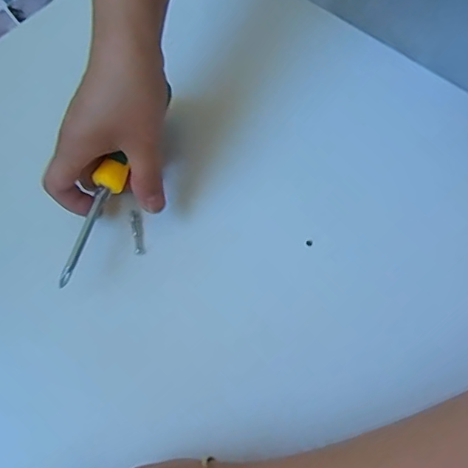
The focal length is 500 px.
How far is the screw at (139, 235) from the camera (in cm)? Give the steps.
Edges: (134, 209), (141, 255)
Real size: about 3.3 cm
Size in pixels = sqrt((141 - 134)^2 + (255 - 209)^2) = 47 px
Distance from the camera = focal length * real size / size in pixels = 500 * 3.3 / 47 = 35.1 cm
